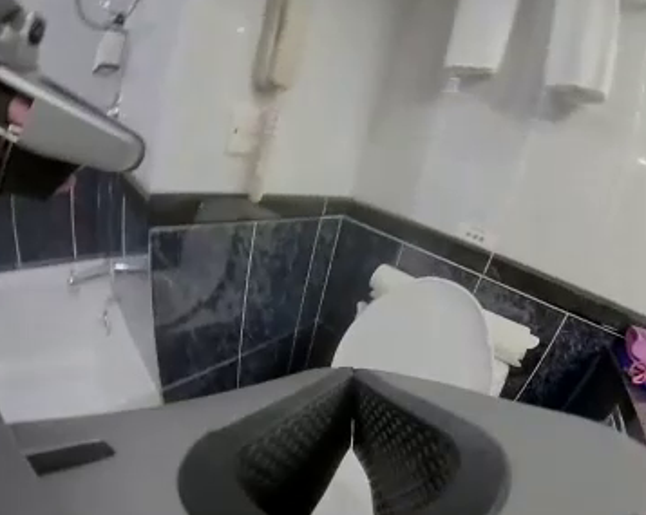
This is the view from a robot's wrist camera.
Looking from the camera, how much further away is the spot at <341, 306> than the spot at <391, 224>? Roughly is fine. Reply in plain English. Around 17 cm deeper.
